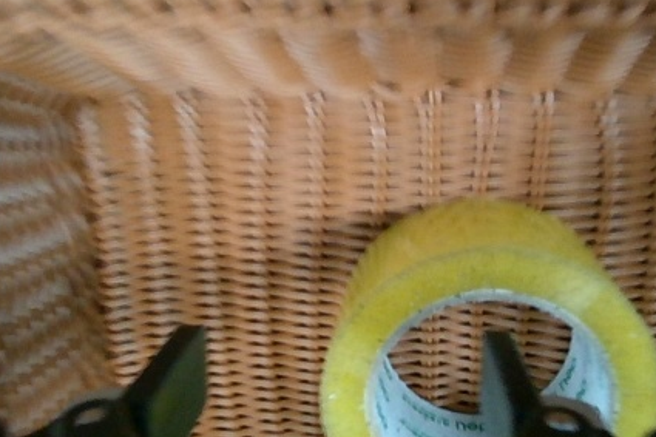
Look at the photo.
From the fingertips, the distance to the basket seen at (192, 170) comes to 11 centimeters.
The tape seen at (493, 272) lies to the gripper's right.
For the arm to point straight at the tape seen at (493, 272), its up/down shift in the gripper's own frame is 2 centimeters up.
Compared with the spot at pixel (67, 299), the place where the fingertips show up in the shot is lower.
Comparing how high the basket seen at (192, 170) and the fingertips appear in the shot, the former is higher.
